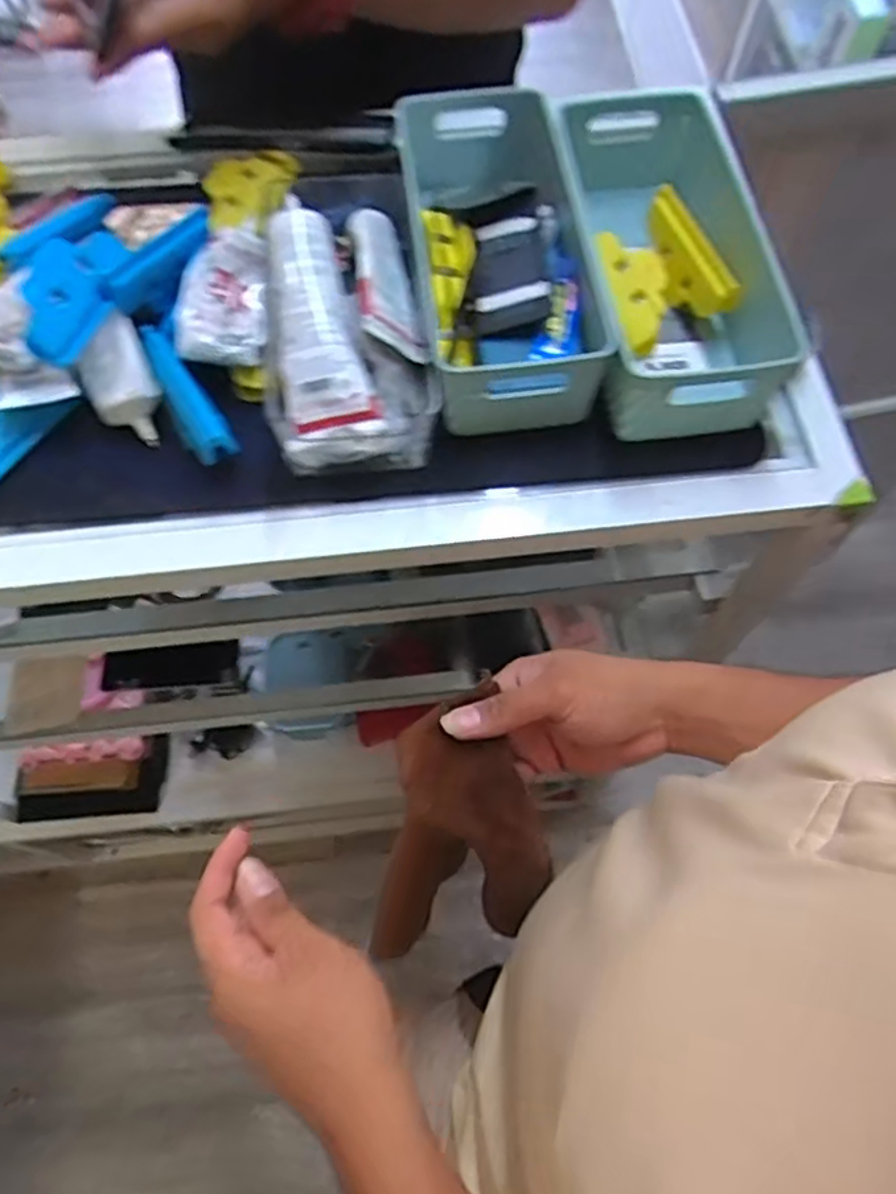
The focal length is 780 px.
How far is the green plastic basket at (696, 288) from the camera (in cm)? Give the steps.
Endpoints: (659, 91), (717, 433)
True size ≈ 23.3 cm
Size in the image = sqrt((717 - 659)^2 + (433 - 91)^2) = 347 px
Depth = focal length * true size / size in the image = 780 * 23.3 / 347 = 52.4 cm
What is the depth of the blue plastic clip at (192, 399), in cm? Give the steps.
Endpoints: (151, 325), (220, 461)
True size ≈ 9.4 cm
Size in the image = sqrt((220 - 151)^2 + (461 - 325)^2) = 153 px
Depth = focal length * true size / size in the image = 780 * 9.4 / 153 = 47.9 cm
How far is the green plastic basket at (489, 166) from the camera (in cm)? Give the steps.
Endpoints: (467, 90), (538, 430)
True size ≈ 22.7 cm
Size in the image = sqrt((538 - 467)^2 + (430 - 90)^2) = 347 px
Depth = focal length * true size / size in the image = 780 * 22.7 / 347 = 51.0 cm
